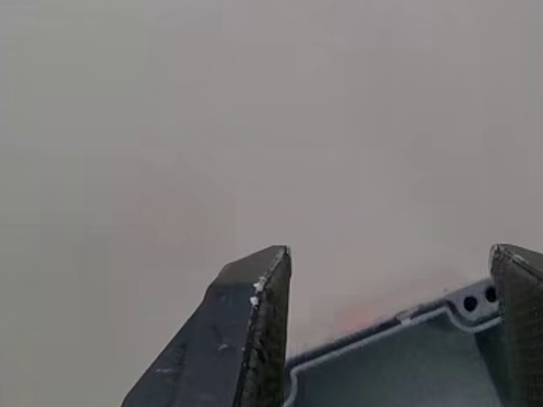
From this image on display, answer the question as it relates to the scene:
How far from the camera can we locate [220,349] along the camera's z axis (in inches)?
2.64

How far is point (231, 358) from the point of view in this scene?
66 millimetres

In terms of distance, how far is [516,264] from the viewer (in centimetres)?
8.6

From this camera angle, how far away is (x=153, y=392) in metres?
0.064

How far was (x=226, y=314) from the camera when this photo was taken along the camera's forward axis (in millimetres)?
72
